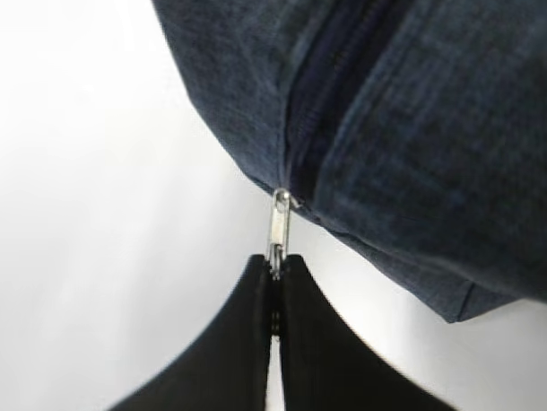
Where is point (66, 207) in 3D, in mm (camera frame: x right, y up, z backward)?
(-135, -1, -291)

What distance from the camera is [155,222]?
0.260 metres

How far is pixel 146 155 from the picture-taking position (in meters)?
0.272

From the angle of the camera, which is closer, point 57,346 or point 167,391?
point 167,391

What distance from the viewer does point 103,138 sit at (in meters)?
0.288

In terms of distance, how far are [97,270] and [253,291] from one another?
20.3 centimetres

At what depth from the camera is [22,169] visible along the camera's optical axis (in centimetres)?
31.3

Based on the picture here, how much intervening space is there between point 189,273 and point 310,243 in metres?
0.072

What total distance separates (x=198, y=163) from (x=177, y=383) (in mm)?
197

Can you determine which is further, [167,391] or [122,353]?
[122,353]

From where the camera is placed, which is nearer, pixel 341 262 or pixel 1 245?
pixel 341 262

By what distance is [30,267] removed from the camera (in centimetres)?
29.4

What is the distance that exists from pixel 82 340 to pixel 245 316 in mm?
220

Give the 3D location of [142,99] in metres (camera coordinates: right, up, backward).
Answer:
(-0.084, 0.068, -0.282)

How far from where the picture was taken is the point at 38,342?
28.3 centimetres

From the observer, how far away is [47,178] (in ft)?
0.991

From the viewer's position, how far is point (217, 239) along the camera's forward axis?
24.3cm

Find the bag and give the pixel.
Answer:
[421, 128]
